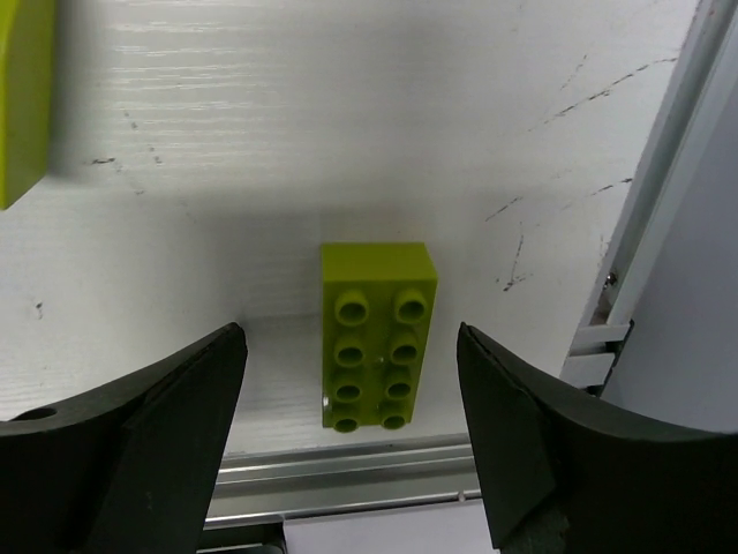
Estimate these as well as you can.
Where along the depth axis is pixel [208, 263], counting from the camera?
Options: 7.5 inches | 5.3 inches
5.3 inches

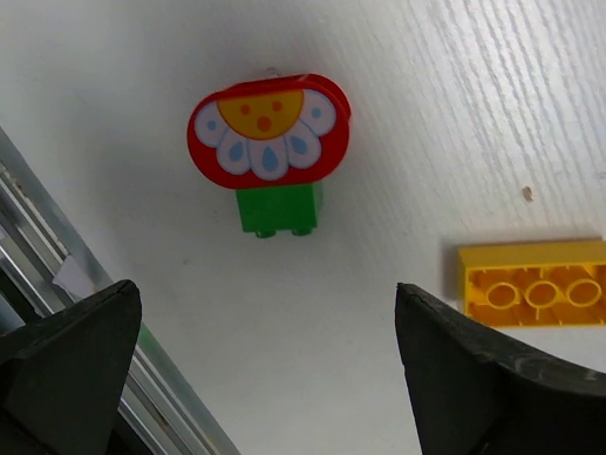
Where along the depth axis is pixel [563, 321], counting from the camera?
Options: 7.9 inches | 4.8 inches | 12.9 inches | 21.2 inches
7.9 inches

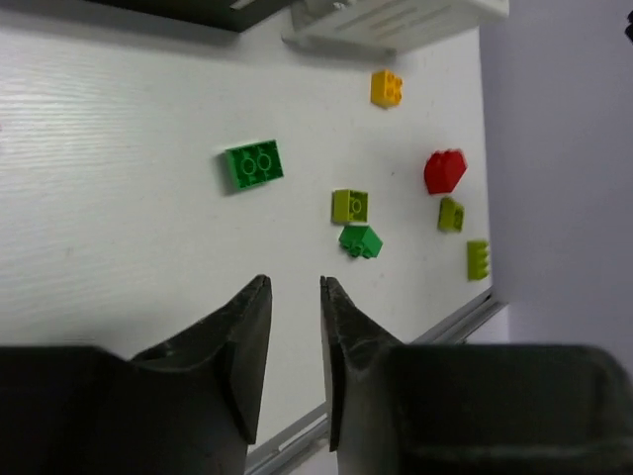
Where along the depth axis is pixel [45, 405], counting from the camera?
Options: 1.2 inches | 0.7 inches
1.2 inches

